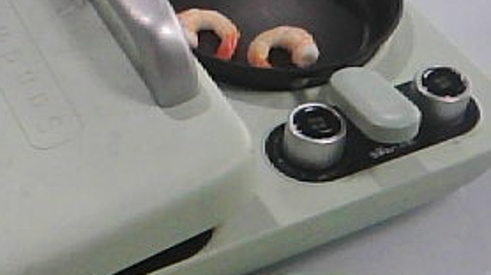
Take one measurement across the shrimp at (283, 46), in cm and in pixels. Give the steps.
Actual size ≈ 4.1 cm
Endpoints: (249, 46), (317, 46)
Apparent size = 317 - 249 = 68 px
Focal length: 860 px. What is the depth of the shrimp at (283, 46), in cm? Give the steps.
Distance = focal length × actual size / apparent size = 860 × 4.1 / 68 = 51.9 cm
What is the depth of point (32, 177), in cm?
40.0
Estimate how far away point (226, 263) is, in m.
0.45
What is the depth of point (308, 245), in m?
0.48
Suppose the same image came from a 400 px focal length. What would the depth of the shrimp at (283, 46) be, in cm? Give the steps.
Distance = focal length × actual size / apparent size = 400 × 4.1 / 68 = 24.1 cm
